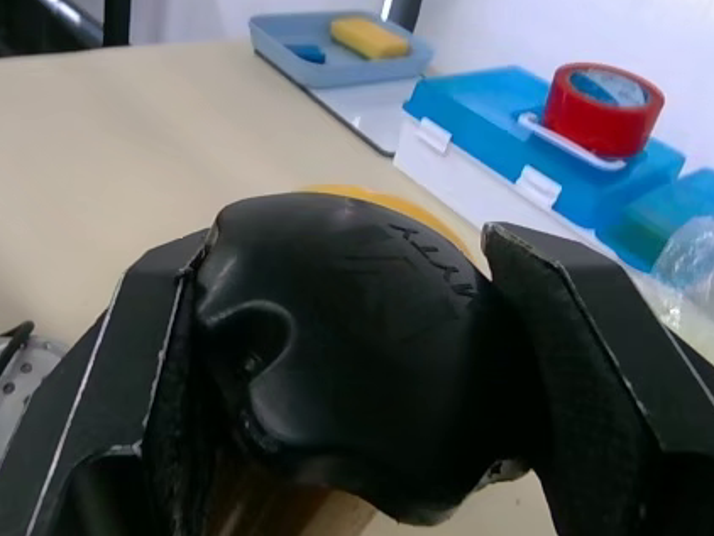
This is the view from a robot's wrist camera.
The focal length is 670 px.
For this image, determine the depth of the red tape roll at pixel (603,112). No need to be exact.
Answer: 56 centimetres.
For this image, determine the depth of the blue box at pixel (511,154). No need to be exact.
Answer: 57 centimetres.
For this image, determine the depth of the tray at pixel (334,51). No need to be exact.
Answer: 87 centimetres.
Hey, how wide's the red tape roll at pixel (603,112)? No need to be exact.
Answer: 9 centimetres.
